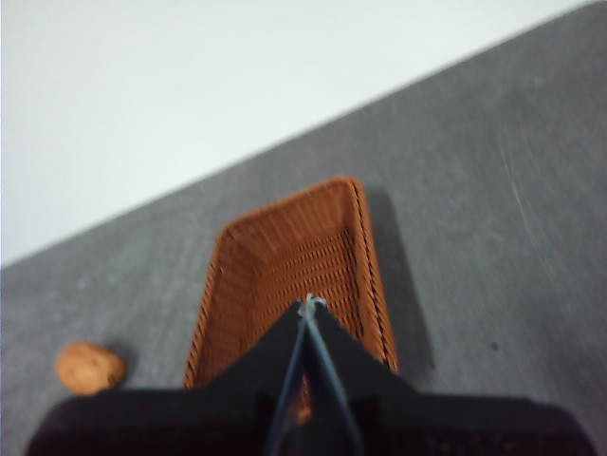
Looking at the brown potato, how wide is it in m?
0.073 metres
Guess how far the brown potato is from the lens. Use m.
0.490 metres
